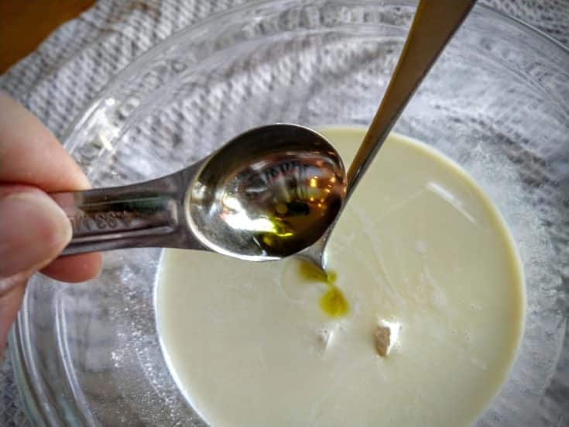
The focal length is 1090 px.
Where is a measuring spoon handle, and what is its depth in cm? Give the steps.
Location: (128, 216)
Edge pixels: (71, 221), (184, 210)
Size in the image = sqrt((184 - 71)^2 + (221 - 210)^2) = 114 px
Real size: about 2.9 cm
Depth = focal length * real size / size in the image = 1090 * 2.9 / 114 = 27.7 cm
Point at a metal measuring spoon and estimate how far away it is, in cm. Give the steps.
Location: (221, 201)
Edge pixels: (73, 226), (344, 177)
Size in the image = sqrt((344 - 73)^2 + (226 - 177)^2) = 275 px
Real size: about 7.5 cm
Depth = focal length * real size / size in the image = 1090 * 7.5 / 275 = 29.7 cm
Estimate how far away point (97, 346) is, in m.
0.339
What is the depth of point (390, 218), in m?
0.341
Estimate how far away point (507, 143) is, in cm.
35.8
